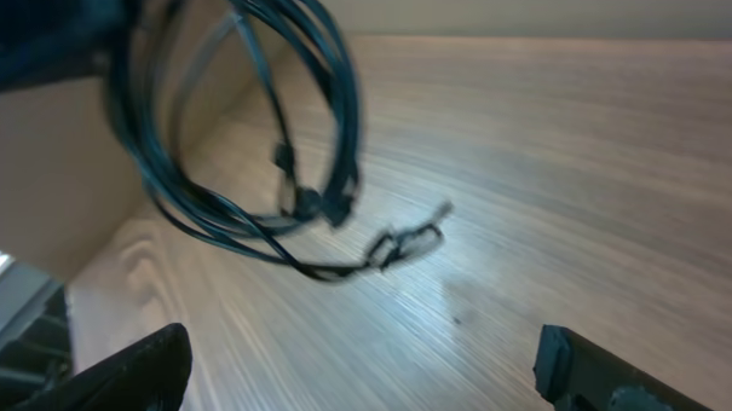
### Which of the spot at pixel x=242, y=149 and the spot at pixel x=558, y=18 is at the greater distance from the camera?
spot at pixel x=242, y=149

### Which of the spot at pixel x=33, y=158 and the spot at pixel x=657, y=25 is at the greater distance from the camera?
spot at pixel x=33, y=158

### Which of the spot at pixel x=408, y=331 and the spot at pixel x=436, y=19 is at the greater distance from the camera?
spot at pixel x=436, y=19

